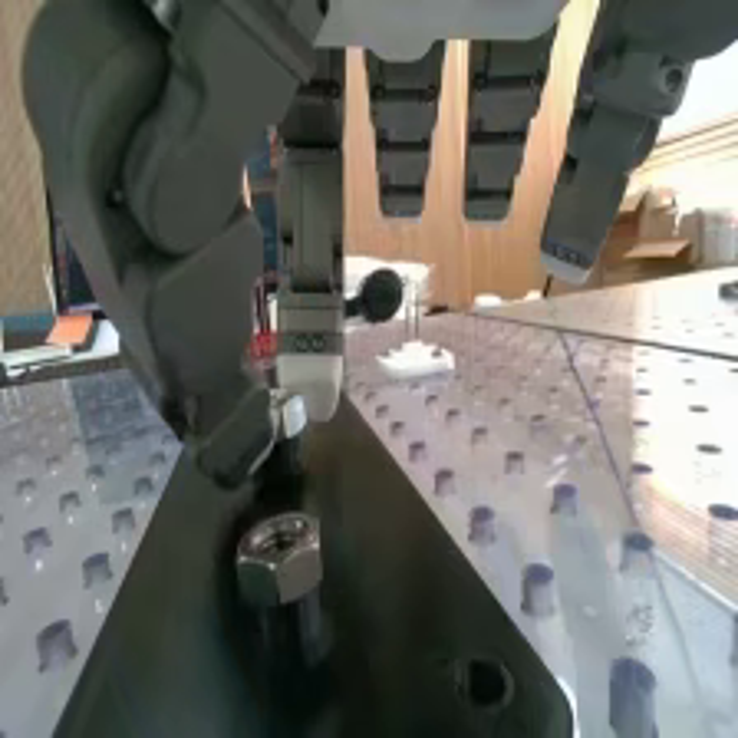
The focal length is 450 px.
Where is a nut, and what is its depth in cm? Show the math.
Pixel: (278, 561)
Edges: (238, 560), (321, 560)
Size in the image = 321 - 238 = 83 px
Physical size ≈ 1.3 cm
Depth = focal length × physical size / size in the image = 450 × 1.3 / 83 = 7.0 cm
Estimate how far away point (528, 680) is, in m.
0.062
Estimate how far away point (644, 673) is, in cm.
7.0
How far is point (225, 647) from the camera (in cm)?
7.5
